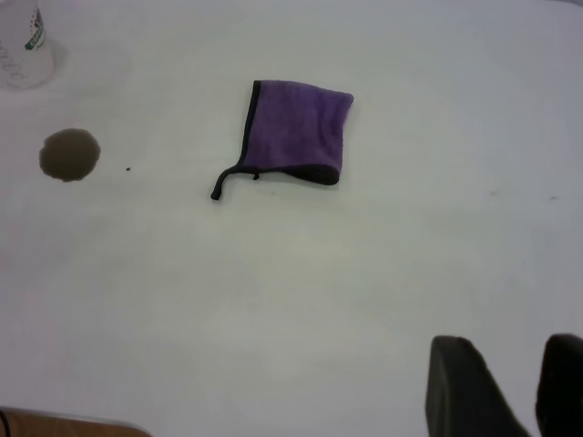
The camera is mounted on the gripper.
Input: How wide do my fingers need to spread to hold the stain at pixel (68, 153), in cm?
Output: 6.0 centimetres
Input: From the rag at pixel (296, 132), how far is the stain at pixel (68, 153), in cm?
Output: 23.5 centimetres
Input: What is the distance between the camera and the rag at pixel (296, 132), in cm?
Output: 57.9 centimetres
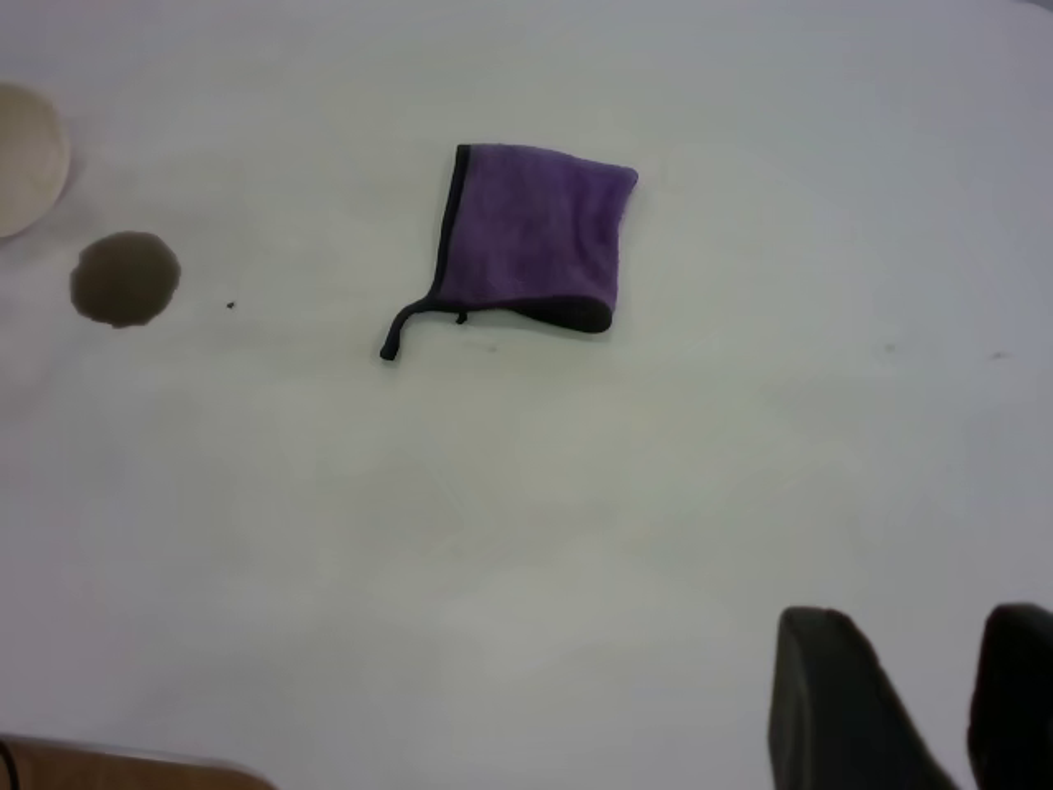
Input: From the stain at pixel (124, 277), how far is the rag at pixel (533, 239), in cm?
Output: 23.4 centimetres
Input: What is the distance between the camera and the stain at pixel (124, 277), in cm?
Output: 57.3 centimetres
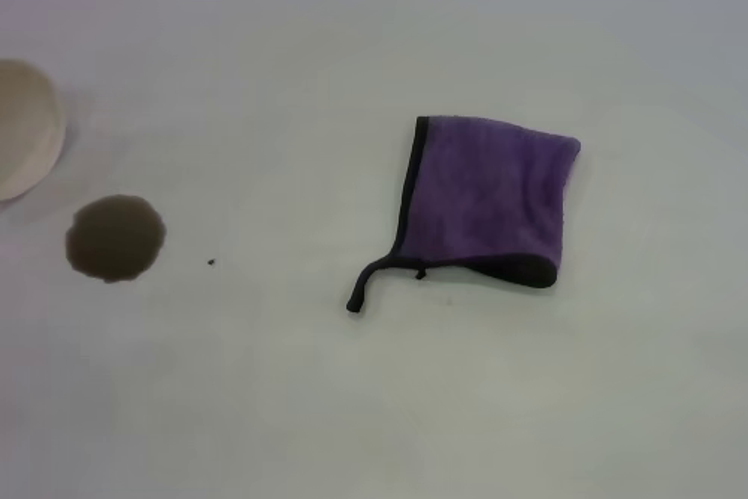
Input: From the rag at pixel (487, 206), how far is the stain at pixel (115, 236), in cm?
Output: 23.4 centimetres
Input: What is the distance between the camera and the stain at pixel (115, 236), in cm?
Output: 57.3 centimetres
